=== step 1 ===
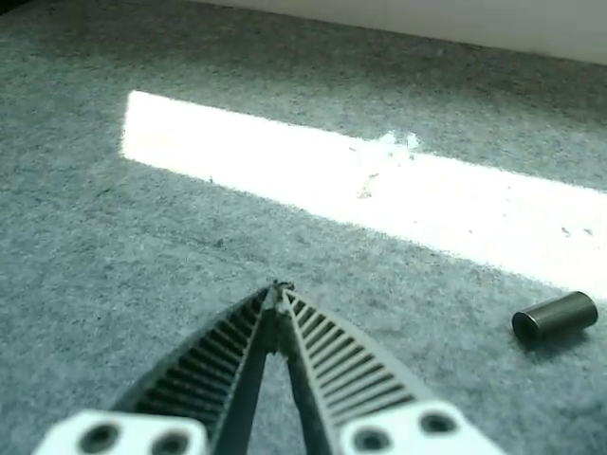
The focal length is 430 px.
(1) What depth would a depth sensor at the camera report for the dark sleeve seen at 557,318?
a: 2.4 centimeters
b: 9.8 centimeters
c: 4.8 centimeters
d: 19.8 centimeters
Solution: d
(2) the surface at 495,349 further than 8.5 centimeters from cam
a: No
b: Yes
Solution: b
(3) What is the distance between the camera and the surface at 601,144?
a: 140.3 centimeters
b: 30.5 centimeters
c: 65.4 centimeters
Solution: b
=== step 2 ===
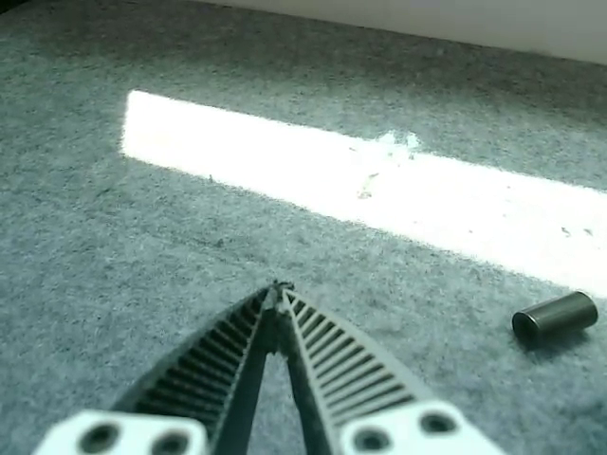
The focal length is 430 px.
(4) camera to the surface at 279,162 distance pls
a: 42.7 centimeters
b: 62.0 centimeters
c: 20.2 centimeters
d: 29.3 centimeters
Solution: d
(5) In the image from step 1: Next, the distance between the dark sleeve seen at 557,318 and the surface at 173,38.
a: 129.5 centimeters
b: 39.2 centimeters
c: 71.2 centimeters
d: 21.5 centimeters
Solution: b
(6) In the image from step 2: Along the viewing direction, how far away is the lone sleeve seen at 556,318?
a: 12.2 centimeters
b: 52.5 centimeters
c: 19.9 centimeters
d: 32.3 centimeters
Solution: c
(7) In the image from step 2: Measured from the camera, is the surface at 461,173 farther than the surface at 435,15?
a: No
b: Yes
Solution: a
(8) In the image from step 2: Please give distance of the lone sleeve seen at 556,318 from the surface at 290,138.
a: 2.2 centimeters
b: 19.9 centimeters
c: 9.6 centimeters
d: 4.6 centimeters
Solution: b
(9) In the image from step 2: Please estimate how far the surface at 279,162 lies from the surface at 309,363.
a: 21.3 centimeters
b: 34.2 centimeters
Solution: a
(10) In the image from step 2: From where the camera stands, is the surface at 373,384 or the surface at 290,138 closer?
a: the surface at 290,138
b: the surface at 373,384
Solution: b
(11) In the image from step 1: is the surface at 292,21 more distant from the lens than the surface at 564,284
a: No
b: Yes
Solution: b
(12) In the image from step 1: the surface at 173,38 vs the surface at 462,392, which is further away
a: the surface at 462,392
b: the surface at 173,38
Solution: b
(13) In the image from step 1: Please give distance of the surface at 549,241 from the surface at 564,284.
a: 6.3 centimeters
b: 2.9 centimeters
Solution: b
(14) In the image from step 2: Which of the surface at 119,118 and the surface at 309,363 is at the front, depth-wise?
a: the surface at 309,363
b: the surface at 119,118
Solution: a
